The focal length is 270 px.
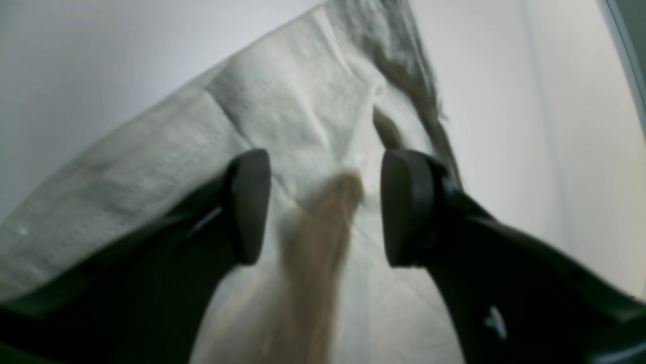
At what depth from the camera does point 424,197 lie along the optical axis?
8.0cm

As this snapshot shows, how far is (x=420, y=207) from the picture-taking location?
8.0cm
